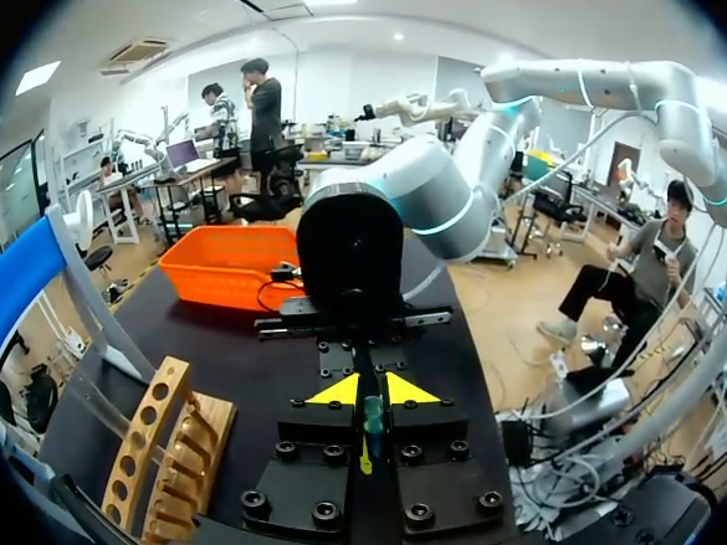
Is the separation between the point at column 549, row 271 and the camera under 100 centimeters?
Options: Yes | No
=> No
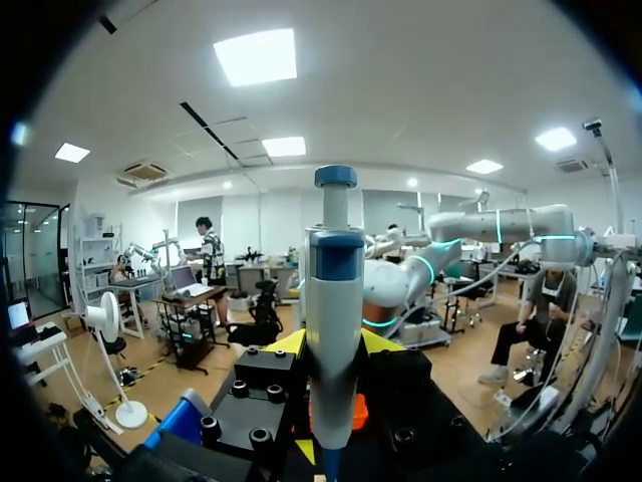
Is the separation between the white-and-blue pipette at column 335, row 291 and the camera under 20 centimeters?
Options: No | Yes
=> Yes
